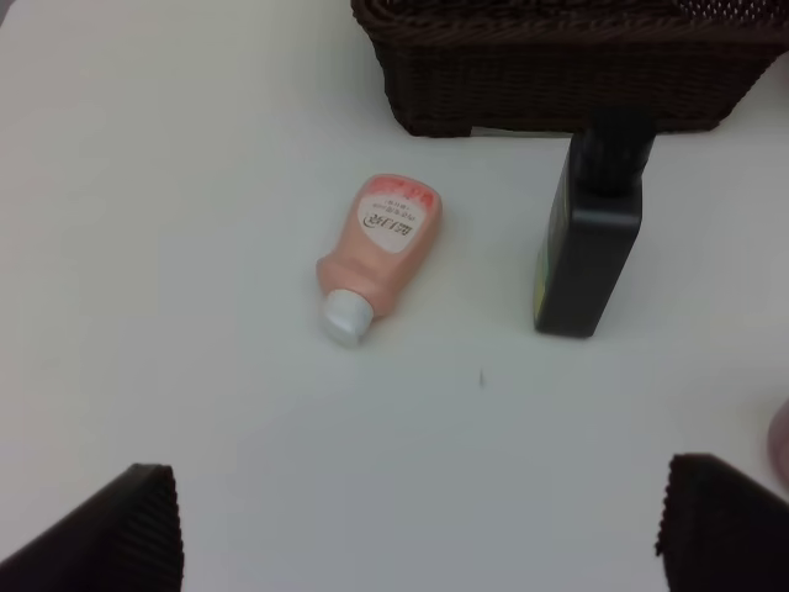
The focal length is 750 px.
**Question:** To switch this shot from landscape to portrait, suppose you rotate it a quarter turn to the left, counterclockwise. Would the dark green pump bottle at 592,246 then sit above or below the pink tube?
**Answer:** Above.

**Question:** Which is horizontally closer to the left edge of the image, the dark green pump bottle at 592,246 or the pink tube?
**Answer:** The pink tube.

